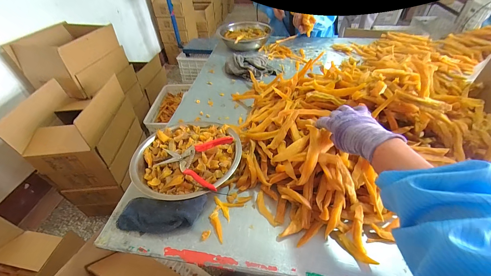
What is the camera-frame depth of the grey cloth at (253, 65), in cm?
95.2
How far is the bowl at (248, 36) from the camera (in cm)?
117.9
